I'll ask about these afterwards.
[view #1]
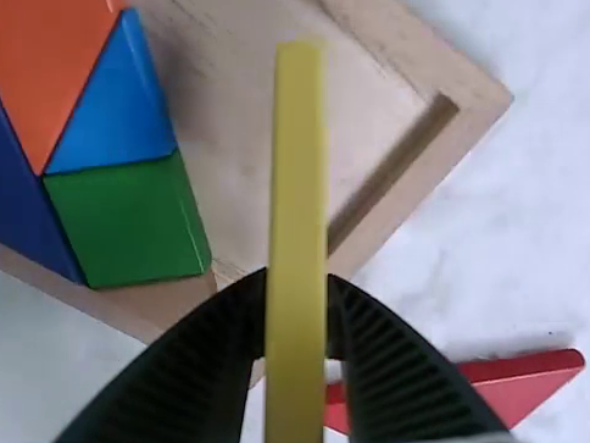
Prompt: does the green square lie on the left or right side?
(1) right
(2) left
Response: (2)

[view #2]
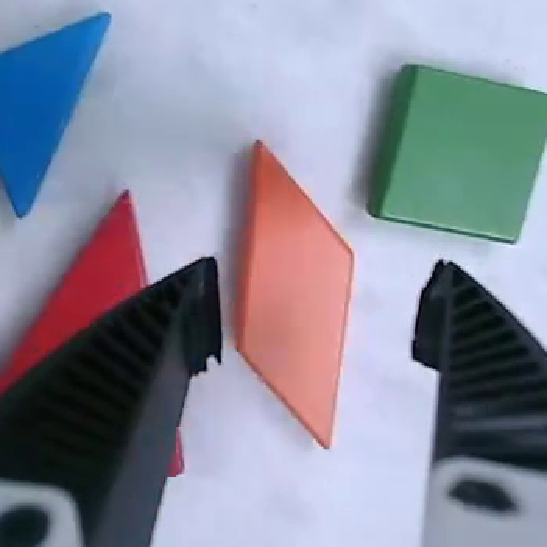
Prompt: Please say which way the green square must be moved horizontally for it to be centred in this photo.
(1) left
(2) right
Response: (1)

